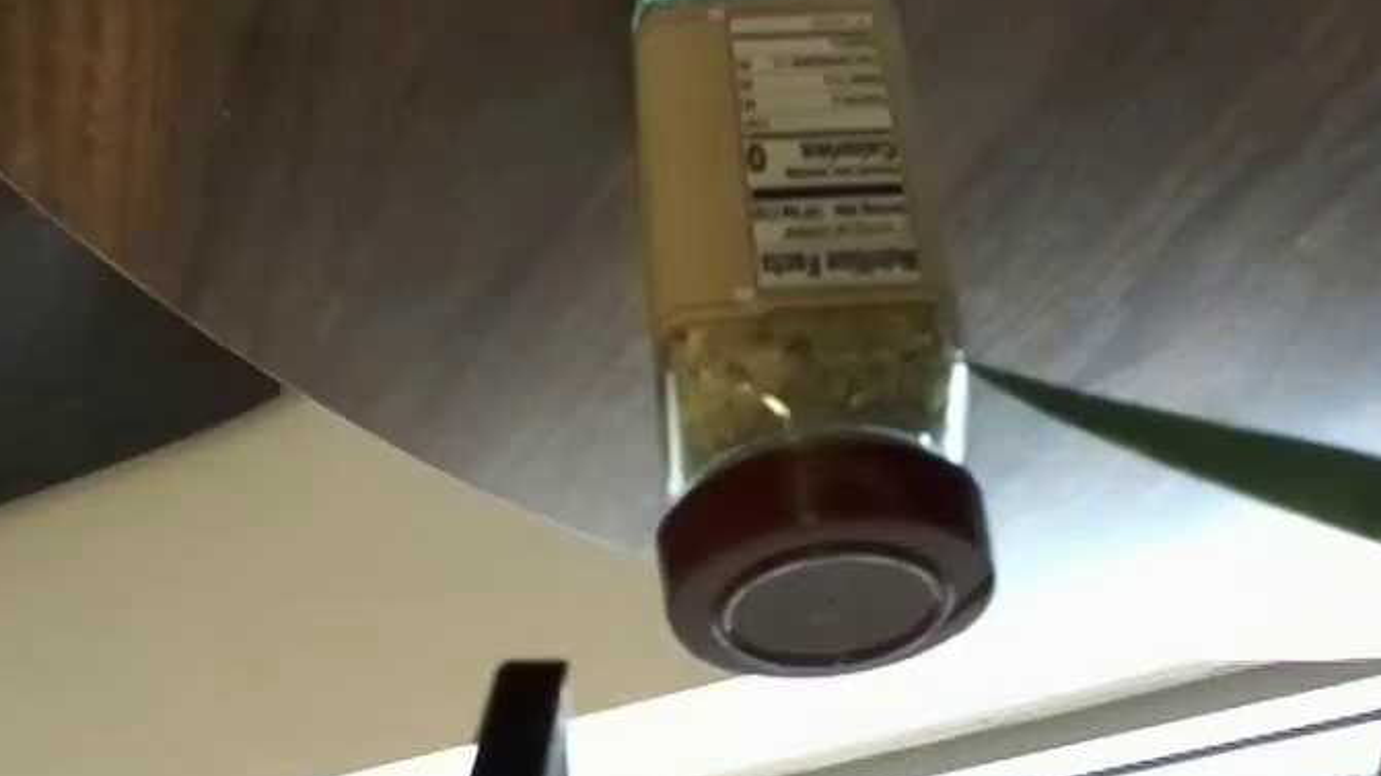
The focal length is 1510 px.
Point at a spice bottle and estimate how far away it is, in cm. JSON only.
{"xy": [826, 560], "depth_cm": 18.8}
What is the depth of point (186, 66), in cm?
24.7
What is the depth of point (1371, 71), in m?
0.27
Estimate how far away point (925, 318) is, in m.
0.20
